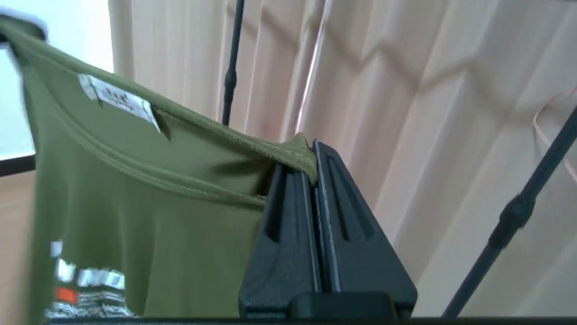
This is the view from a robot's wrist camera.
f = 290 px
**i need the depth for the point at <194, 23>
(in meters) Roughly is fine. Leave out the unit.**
1.14

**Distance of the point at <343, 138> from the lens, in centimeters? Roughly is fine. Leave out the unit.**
85

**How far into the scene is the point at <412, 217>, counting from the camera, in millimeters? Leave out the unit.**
734

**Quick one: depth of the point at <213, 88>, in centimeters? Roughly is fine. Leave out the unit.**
121

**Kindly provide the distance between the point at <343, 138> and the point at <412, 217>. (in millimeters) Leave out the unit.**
281

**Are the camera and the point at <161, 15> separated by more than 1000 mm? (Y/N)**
Y

